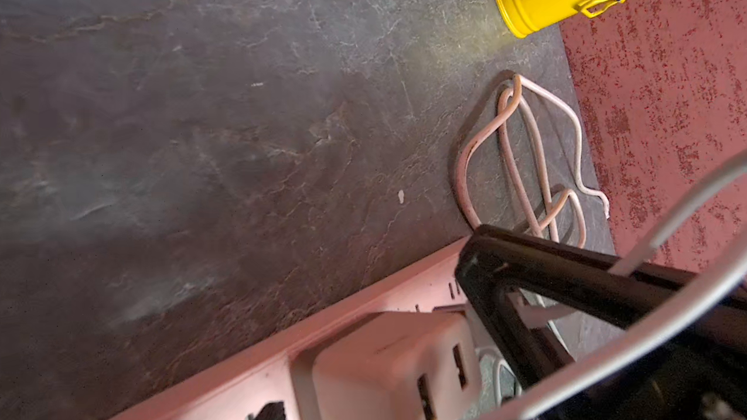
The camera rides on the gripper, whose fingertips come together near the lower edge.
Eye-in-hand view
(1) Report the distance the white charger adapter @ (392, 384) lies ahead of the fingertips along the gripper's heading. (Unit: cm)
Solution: 0.6 cm
